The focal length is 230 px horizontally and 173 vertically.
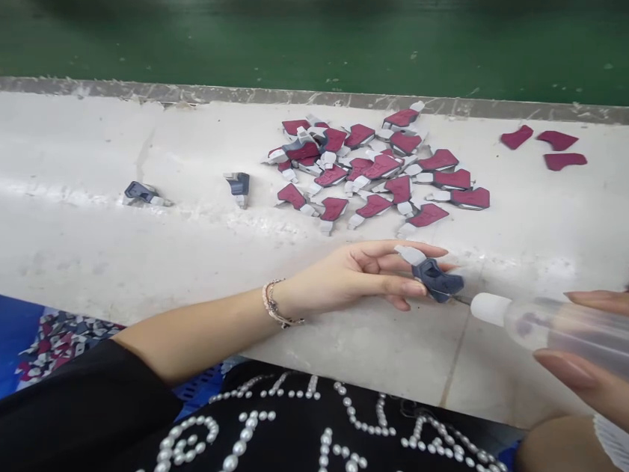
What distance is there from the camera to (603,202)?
0.731 ft

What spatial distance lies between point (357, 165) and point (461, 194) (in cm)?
11.7

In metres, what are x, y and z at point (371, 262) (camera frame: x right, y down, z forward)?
(0.053, 0.032, 0.218)

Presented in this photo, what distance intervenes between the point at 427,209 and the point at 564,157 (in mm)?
162

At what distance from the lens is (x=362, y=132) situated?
0.25m

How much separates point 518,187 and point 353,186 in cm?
17.5

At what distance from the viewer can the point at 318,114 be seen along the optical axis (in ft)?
0.93

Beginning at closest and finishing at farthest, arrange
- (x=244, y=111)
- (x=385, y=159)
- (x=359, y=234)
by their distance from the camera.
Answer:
(x=385, y=159) < (x=359, y=234) < (x=244, y=111)

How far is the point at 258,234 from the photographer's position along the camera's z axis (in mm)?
292

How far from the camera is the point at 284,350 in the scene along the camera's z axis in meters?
0.27

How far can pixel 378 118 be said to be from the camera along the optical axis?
0.27m

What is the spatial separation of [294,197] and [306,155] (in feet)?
0.21

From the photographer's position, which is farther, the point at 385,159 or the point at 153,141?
the point at 153,141

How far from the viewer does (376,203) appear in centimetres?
24.8

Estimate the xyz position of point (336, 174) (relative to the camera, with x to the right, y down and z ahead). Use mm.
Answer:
(25, -92, 258)

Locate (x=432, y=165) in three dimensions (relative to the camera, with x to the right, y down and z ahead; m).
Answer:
(0.125, -0.099, 0.238)

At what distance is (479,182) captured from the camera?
0.24 meters

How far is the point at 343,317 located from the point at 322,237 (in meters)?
0.12

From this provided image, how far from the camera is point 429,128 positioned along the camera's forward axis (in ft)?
0.85

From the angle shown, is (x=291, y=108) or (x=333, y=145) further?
(x=291, y=108)

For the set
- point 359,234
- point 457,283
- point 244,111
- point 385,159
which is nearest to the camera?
point 457,283

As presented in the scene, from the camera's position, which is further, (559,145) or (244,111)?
(244,111)

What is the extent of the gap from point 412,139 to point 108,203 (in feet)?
1.36
